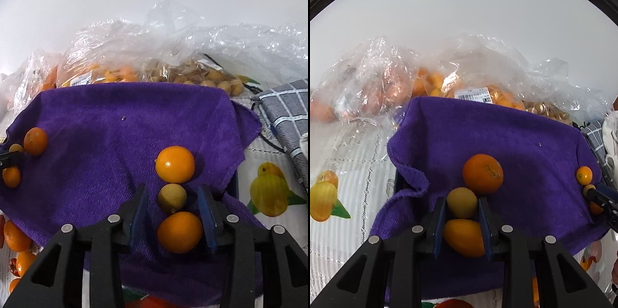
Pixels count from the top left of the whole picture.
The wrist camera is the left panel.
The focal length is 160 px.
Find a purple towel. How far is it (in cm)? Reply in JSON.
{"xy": [107, 137], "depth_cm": 18.1}
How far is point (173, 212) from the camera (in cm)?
11.7
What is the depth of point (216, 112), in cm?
17.0
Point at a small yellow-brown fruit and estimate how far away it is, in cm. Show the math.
Pixel: (172, 197)
Endpoints: (157, 198), (186, 198)
Size in the image = 186 - 157 = 29 px
Physical size ≈ 2.3 cm
Distance = focal length · physical size / size in the image = 160 · 2.3 / 29 = 12.7 cm
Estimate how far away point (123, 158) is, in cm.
16.3
